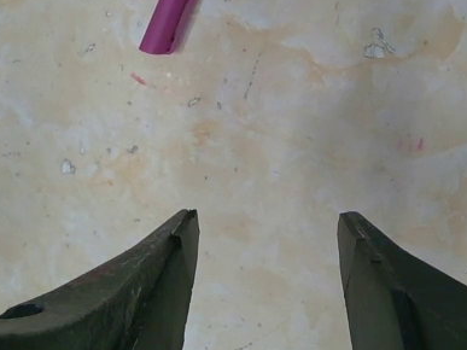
Compute the distance between the fingertips and the purple pen cap.
108 millimetres
